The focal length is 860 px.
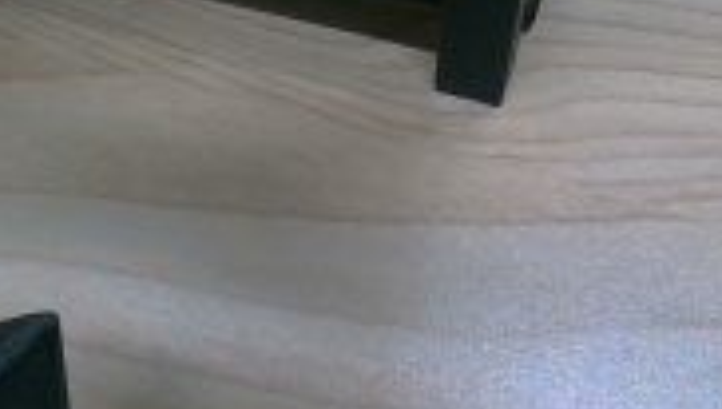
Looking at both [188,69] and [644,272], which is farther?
[188,69]

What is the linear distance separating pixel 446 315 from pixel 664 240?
0.137 feet

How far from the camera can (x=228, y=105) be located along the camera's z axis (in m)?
0.171

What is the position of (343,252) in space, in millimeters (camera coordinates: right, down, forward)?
(-3, 9, 153)

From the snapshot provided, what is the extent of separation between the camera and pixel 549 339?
0.471 ft

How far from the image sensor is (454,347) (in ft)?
0.471

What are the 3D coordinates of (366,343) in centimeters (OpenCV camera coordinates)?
(0.1, 2.4, 14.4)

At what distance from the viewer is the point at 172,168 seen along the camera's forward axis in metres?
0.164

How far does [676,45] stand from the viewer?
17.5 cm

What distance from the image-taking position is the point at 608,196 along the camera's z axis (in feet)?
0.517

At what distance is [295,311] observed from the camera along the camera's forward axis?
5.83 inches

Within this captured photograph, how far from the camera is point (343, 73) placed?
0.569 ft

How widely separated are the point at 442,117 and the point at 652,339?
57 mm

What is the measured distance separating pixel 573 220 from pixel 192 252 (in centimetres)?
6.9

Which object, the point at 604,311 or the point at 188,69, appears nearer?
the point at 604,311

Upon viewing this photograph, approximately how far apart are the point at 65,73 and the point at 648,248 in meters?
0.117

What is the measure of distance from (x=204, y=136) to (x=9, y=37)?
0.049 meters

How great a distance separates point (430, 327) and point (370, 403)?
1.7 centimetres

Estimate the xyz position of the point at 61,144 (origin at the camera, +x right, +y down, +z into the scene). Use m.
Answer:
(-0.057, -0.011, 0.167)

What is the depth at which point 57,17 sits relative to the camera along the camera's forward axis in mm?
183
